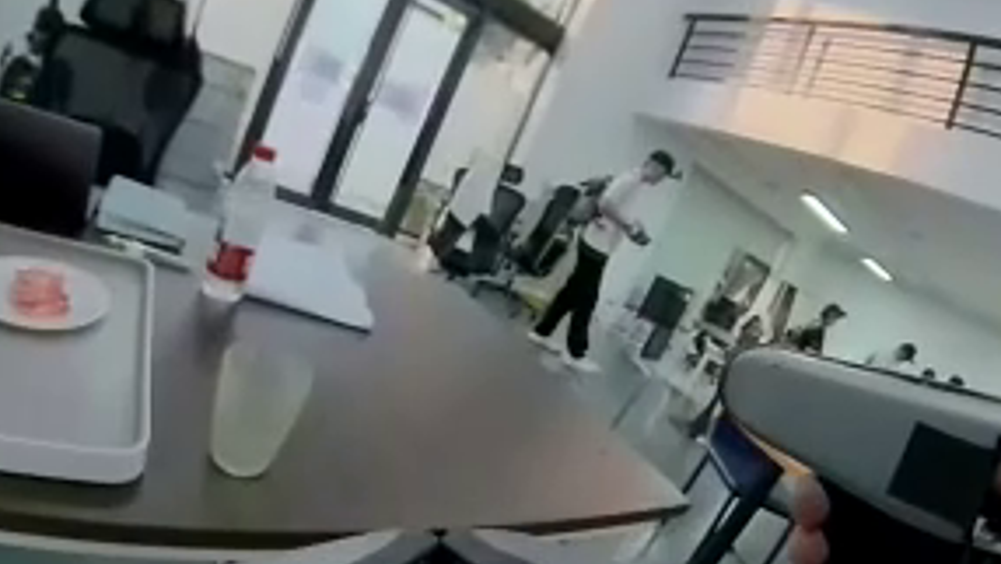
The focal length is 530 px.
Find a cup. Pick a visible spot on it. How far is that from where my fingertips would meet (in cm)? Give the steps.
Where the fingertips would meet: pixel (468, 516), depth ≈ 11.0 cm
Cup: pixel (253, 408), depth ≈ 41.8 cm
Forward = object depth - fingertip depth = 41.8 - 11.0 = 30.8 cm
Right of the fingertips ≈ -15.5 cm
Down from the fingertips ≈ 5.9 cm
Distance = sqrt(forward^2 + right^2 + down^2) = sqrt(30.8^2 + (-15.5)^2 + 5.9^2) = 35.0 cm
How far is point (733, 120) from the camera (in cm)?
445.9
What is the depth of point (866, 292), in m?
4.150
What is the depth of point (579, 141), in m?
5.175
